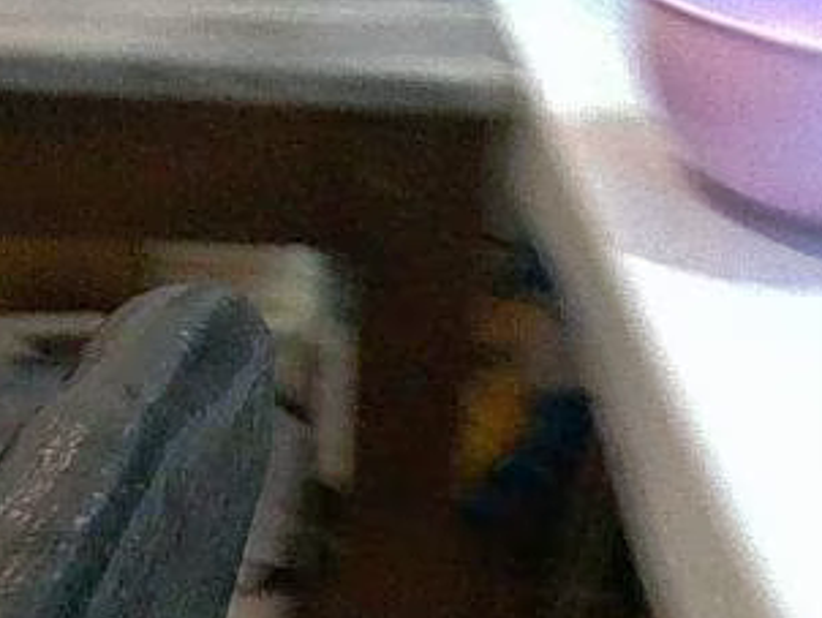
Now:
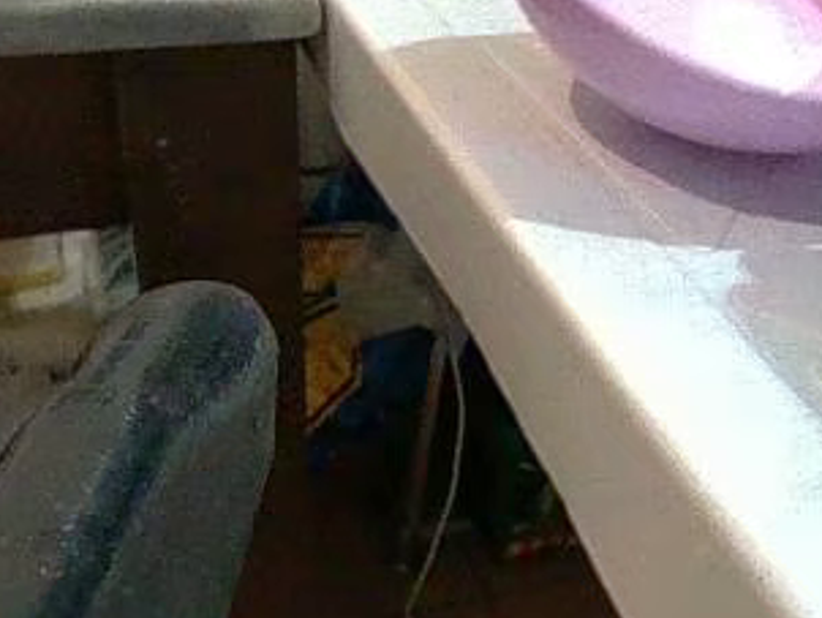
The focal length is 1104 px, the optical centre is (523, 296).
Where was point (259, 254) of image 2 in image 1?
[441, 291]
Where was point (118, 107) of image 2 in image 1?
[347, 155]
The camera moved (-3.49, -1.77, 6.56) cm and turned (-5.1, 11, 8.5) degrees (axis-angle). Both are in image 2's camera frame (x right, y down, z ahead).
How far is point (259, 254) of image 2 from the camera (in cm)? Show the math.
Same point in image 1: (441, 291)
Lens distortion: small
Without the rotation = (441, 291) rotated by (5.1, -11, -8.5) degrees = (215, 219)
Disparity in x = 215 - 259 = -44 px
Pixels from centre = 215 - 523 = -308 px
Depth = (focal length * move right - pixels from centre * move ahead) / disparity = (1104 * (-3.49) - (-308) * 6.56) / (-44) = (-3852.96 - (-2020.48)) / (-44) = -1832.48 / (-44) = 41.6 cm
